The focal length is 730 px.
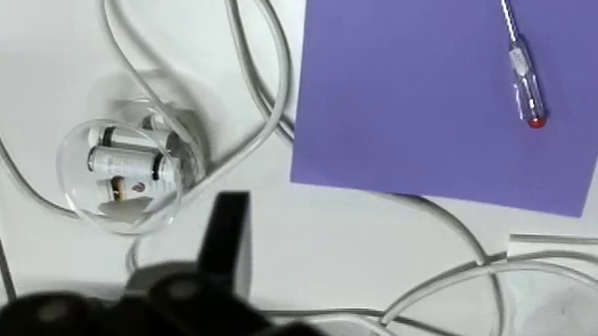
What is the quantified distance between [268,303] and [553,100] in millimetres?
350

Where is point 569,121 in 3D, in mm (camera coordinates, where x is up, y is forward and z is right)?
(39, 602, 224)

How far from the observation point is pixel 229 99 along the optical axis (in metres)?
0.66

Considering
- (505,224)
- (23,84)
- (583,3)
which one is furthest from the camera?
(23,84)

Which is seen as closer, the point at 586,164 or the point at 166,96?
the point at 586,164

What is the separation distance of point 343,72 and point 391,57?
4.4 centimetres

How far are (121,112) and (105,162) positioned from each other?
0.06 meters

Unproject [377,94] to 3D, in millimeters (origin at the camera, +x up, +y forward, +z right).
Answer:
(64, 627, 68)

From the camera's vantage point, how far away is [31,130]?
28.65 inches

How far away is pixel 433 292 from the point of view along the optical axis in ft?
2.32

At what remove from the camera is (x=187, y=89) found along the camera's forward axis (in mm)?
667

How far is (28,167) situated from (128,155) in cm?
15.5

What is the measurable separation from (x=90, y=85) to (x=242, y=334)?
24.58 inches

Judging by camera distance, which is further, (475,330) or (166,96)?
(475,330)

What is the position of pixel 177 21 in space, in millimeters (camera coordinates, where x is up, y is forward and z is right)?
(129, 639, -106)

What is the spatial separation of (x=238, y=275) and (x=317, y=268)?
1.966 ft

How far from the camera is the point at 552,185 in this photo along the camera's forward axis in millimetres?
630

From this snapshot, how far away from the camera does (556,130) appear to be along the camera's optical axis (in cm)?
60.7

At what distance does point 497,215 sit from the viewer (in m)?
0.65

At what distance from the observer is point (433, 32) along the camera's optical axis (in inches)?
23.33

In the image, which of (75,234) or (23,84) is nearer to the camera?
(23,84)

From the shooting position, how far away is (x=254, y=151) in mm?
669

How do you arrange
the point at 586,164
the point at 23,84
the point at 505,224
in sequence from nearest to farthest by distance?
the point at 586,164, the point at 505,224, the point at 23,84
